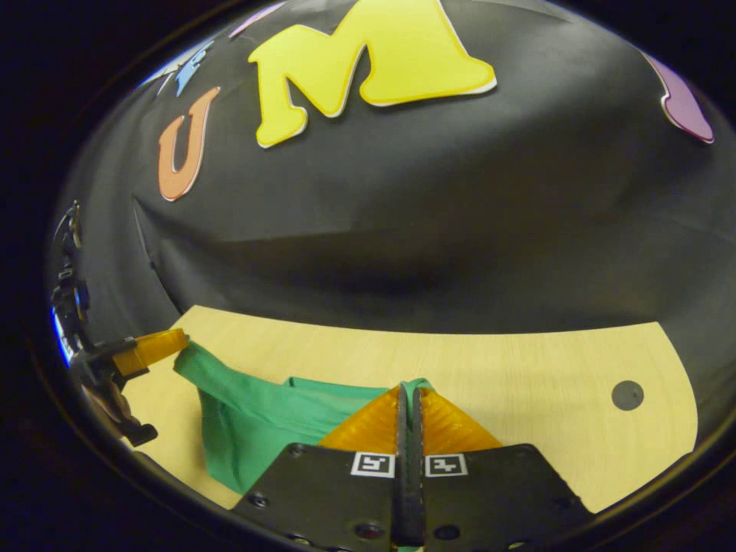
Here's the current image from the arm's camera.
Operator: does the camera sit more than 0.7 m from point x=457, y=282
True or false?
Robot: False.
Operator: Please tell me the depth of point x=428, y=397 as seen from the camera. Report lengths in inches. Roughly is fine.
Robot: 4 in.
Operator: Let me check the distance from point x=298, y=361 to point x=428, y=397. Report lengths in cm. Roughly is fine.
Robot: 26 cm.
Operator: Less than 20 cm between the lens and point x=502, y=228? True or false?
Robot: False.
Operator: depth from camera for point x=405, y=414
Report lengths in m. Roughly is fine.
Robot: 0.10 m.
